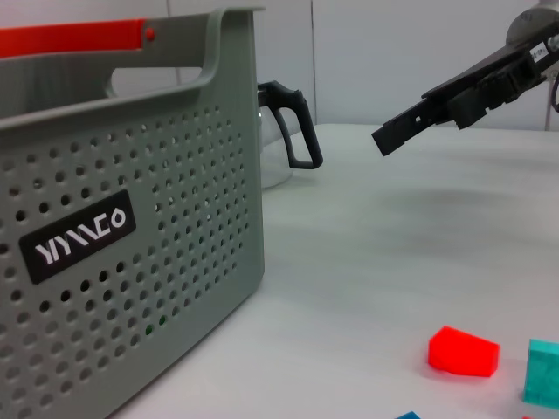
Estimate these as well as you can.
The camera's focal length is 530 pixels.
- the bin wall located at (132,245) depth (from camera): 26.2 cm.
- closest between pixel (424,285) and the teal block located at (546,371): The teal block located at (546,371).
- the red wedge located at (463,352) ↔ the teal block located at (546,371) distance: 4.2 cm.
